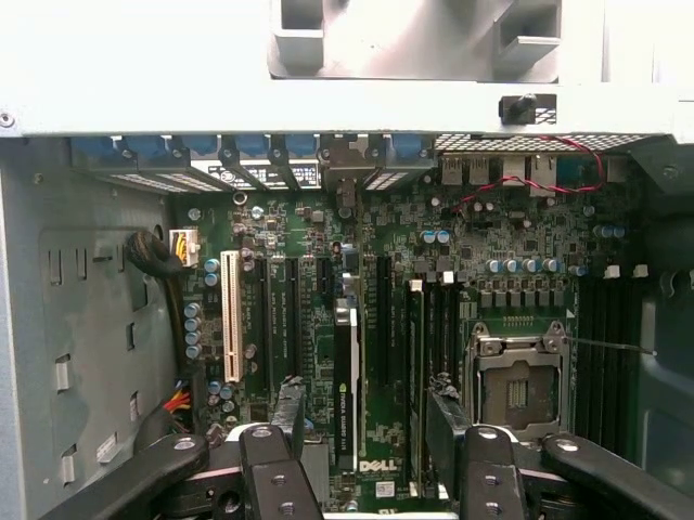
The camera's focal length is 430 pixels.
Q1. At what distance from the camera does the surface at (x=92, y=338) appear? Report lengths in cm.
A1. 19.2 cm

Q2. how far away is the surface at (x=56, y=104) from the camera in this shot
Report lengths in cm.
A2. 13.3 cm

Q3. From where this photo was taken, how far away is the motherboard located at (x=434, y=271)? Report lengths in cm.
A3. 27.8 cm

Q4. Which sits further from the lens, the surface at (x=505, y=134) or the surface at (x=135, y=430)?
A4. the surface at (x=135, y=430)

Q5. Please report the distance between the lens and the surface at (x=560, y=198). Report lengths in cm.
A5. 29.5 cm

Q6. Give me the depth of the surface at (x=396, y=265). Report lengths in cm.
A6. 29.2 cm

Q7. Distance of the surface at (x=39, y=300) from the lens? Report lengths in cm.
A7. 15.7 cm

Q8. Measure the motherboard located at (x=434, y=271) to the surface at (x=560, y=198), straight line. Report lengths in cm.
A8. 10.6 cm

